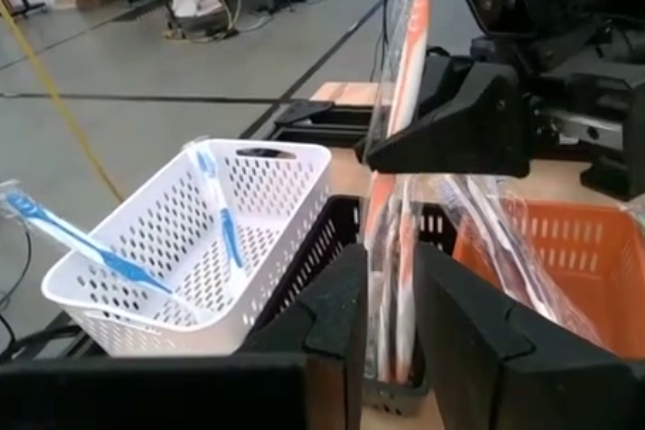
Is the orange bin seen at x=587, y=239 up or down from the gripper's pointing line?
down
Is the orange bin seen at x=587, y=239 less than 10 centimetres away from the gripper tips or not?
no
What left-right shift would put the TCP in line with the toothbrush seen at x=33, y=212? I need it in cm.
22.5 centimetres left
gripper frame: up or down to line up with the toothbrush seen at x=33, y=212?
down
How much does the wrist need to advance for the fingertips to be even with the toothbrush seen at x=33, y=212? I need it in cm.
19.0 centimetres
